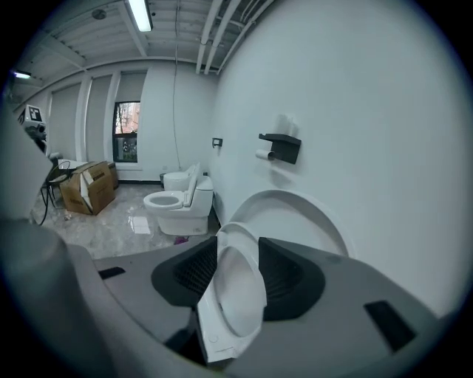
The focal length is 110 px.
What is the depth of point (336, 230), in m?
0.134
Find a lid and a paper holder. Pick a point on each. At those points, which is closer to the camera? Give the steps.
Lid: pixel (311, 215), depth ≈ 17.7 cm
Paper holder: pixel (281, 147), depth ≈ 48.2 cm
Depths: 17.7 < 48.2
Closer: lid
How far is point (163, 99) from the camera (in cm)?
175.0
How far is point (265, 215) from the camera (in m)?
0.277
